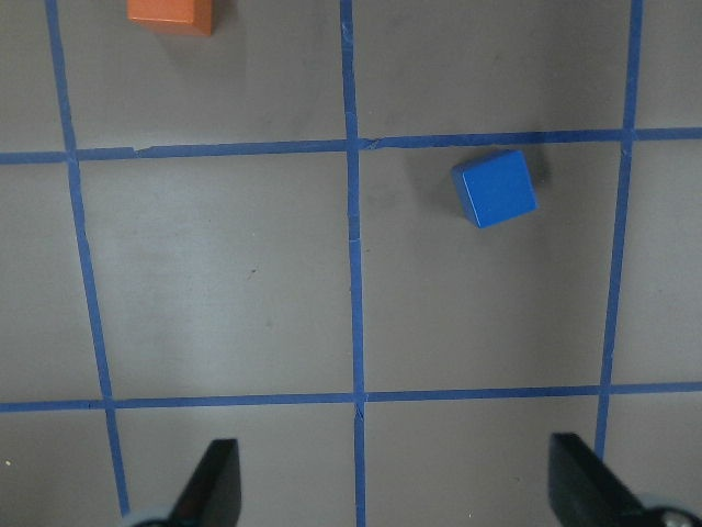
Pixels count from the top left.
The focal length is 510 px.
How far from the camera would you say the point at (104, 461) is?
Answer:
0.52 m
what depth is the point at (3, 225) at
Answer:
0.46 m
Check whether the distance from the camera to the point at (145, 41) is below 0.3 m.
Answer:
No
From the camera, how far is the point at (404, 470)?
Answer:
0.52 m
Would you say the point at (135, 160) sits under 0.2 m away from the camera?
Answer:
No
